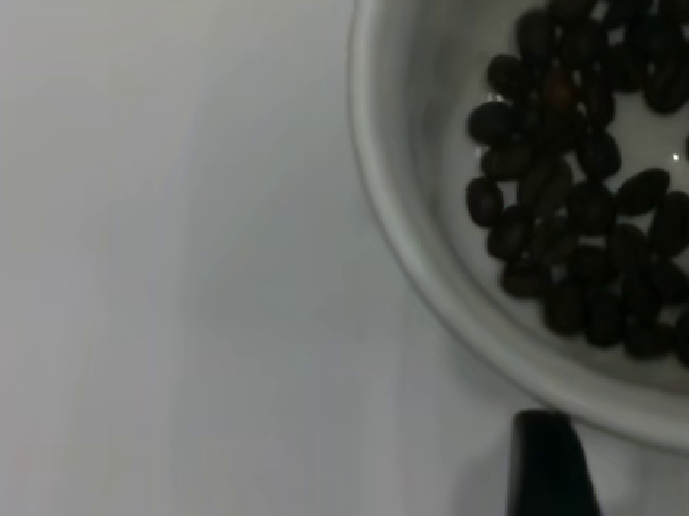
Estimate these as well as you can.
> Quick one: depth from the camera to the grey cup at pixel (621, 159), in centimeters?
19.2 cm.
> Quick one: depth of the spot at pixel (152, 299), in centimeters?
22.4 cm.
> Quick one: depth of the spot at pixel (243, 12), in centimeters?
22.0 cm.
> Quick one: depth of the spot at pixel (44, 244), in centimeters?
23.4 cm.
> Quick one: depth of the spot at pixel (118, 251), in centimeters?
22.8 cm.
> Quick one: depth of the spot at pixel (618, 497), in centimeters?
19.0 cm.
